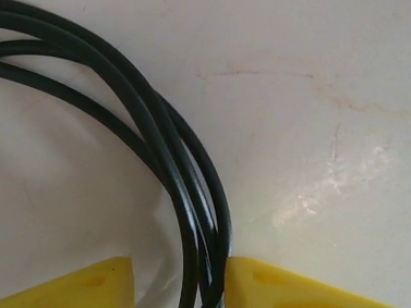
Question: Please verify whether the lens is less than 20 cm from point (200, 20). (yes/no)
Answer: Yes.

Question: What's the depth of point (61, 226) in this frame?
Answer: It's about 10.0 cm away.

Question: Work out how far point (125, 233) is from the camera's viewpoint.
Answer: That's 10.2 cm.

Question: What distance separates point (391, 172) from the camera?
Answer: It's roughly 10.6 cm from the lens.

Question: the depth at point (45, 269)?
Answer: That's 10.2 cm.

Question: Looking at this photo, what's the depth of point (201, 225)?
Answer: Roughly 9.7 cm.

